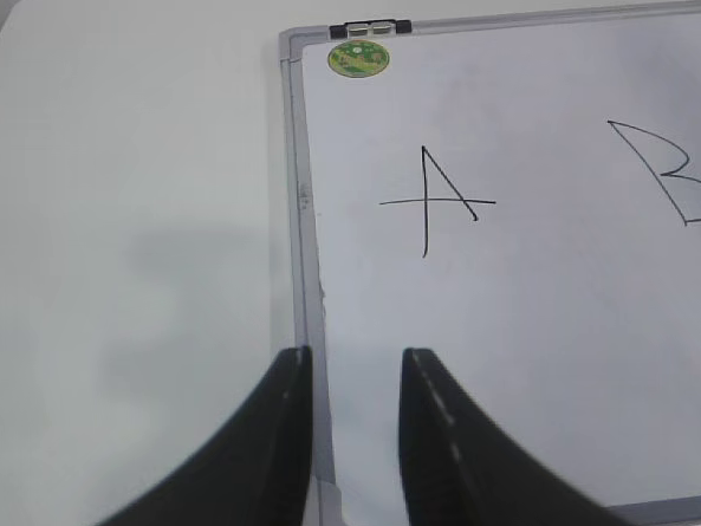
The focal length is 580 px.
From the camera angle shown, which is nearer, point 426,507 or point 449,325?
point 426,507

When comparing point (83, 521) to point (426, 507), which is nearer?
point (426, 507)

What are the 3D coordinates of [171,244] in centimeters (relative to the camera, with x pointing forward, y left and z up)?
(41.0, 12.6, 1.3)

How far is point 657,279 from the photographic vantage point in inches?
14.82

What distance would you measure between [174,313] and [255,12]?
0.361 m

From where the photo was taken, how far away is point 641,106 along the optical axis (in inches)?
18.80

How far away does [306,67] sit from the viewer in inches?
20.48

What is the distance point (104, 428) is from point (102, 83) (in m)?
0.328

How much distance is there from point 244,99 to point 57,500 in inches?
13.23

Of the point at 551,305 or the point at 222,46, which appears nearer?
the point at 551,305

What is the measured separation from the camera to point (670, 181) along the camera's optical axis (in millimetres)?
427

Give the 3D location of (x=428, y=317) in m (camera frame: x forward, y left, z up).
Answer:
(0.362, -0.048, -0.034)

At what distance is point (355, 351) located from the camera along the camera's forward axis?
1.149ft

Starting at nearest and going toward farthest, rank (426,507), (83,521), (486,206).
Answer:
(426,507), (83,521), (486,206)

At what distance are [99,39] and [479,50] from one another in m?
0.365

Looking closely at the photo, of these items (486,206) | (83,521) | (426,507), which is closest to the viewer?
(426,507)

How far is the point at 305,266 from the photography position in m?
0.396

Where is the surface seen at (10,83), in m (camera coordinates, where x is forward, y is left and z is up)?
(0.521, 0.308, 0.162)

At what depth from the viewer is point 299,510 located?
106 mm

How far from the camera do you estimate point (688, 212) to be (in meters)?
0.409

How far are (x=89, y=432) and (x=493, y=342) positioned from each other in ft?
0.777

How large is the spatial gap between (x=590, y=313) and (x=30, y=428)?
1.097ft

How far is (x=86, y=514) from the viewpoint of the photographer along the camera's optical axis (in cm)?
30.5
